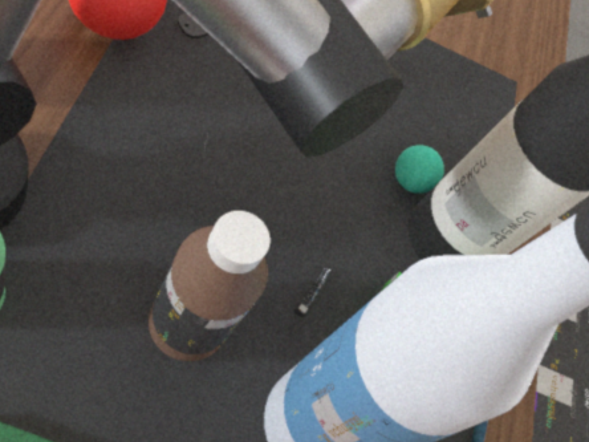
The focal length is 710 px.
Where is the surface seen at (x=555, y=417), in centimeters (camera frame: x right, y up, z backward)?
(56.2, -42.1, -152.3)

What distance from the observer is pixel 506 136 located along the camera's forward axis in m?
0.46

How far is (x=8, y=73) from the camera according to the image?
0.35 metres

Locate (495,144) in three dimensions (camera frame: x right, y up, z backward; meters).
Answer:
(0.135, 0.052, -0.467)

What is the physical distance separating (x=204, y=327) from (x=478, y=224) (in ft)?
0.69

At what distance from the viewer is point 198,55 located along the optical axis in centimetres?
58.4

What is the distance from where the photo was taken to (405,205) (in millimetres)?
585

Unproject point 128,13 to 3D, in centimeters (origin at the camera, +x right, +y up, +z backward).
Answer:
(-12.2, 15.2, -51.9)

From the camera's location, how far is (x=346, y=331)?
362mm

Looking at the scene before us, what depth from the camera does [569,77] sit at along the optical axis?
1.350 ft

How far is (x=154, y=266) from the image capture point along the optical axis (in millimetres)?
489

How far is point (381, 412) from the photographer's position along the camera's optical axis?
33.3 cm

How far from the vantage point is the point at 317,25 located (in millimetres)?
340
